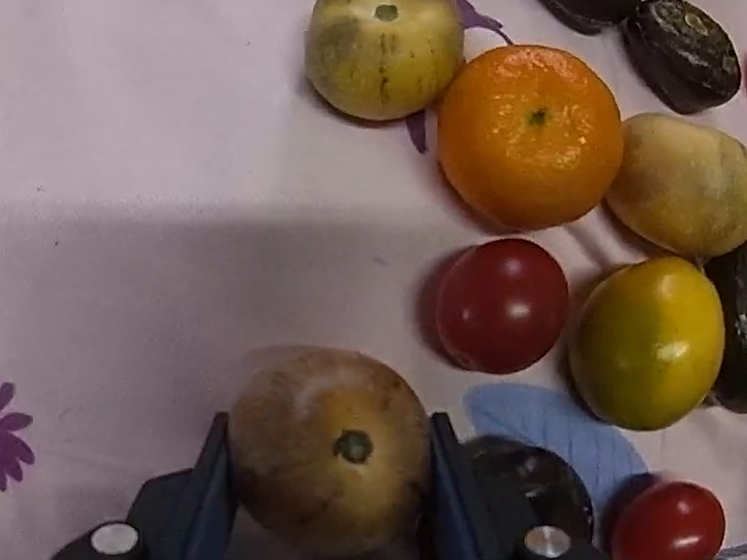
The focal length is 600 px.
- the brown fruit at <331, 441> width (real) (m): 0.036
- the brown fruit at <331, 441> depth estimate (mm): 99
